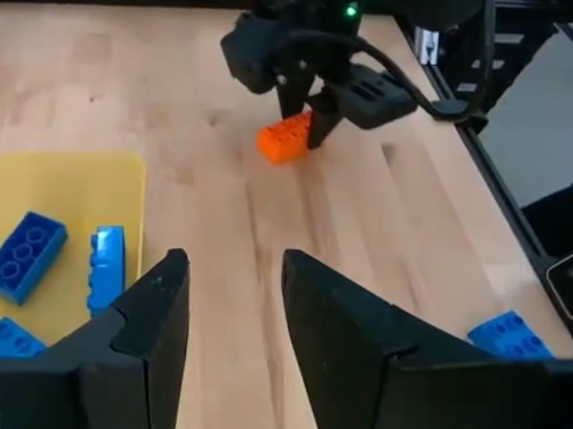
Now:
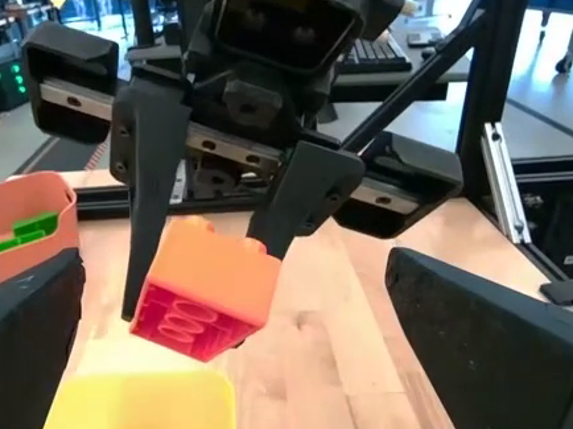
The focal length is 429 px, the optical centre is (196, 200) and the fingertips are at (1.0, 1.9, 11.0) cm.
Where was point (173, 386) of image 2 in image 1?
[89, 164]
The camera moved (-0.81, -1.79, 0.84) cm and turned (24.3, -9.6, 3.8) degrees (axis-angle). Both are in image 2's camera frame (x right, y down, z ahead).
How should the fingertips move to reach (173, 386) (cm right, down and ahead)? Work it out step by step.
Match in image 1: (89, 164)
Lens distortion: small
With the camera's turn undone = (89, 164) rotated by (-24.3, 9.6, -3.8) degrees = (164, 356)
Parallax in y = 356 - 386 = -30 px
Pixels from centre = 356 - 200 = 156 px
Depth = (focal length * move down - pixels from centre * move ahead) / parallax = (429 * (-1.79) - 156 * 0.84) / (-30) = (-767.91 - 131.04) / (-30) = -898.95 / (-30) = 30.0 cm
Right of the camera = (x - centre x) * depth / focal length = (173 - 196) * 30.0 / 429 = -1.6 cm
Down from the camera = (y - centre y) * depth / focal length = (386 - 200) * 30.0 / 429 = 13.0 cm
Offset = (right, down, depth) - fingertips = (-1.6, 13.0, 30.0) - (1.0, 1.9, 11.0) = (-2.6, 11.1, 19.0) cm
Between the fingers? no
